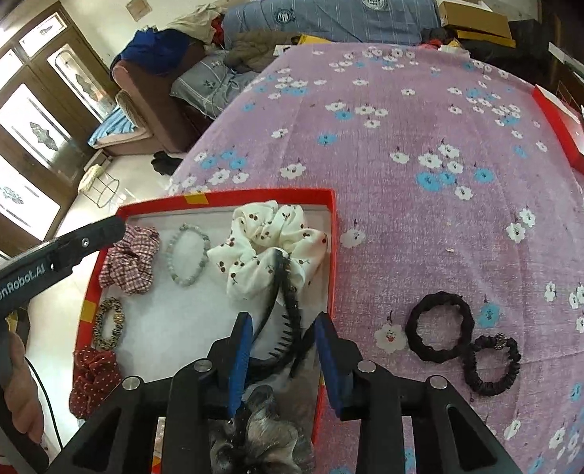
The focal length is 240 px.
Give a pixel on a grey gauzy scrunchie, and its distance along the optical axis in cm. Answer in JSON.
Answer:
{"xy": [263, 438], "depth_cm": 10.8}

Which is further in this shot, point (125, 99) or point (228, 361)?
point (125, 99)

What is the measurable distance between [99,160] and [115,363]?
9.928 feet

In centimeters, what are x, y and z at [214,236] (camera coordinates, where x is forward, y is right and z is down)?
(22.9, -7.5, -0.1)

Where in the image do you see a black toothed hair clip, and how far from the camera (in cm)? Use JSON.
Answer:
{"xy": [287, 320], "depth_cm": 17.9}

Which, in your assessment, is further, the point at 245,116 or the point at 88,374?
the point at 245,116

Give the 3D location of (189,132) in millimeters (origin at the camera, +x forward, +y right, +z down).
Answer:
(1640, -775, -820)

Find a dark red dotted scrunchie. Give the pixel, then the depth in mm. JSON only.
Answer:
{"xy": [92, 379], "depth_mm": 152}

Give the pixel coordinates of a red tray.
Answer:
(332, 237)

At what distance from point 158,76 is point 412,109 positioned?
1.629 meters

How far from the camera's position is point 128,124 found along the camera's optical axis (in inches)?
61.73

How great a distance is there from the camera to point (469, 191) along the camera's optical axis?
199 mm

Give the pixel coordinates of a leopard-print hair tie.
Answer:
[108,324]

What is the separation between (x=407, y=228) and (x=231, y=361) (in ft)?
0.591

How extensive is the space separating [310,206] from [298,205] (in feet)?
0.057

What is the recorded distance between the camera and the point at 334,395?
70 mm

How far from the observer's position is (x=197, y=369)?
0.229ft

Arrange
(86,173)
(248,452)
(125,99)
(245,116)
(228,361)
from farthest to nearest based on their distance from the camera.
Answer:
1. (86,173)
2. (125,99)
3. (245,116)
4. (248,452)
5. (228,361)

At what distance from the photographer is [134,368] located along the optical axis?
0.577ft

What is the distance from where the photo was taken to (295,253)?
0.179 meters

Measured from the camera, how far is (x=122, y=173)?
1967mm

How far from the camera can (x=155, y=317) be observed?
199mm
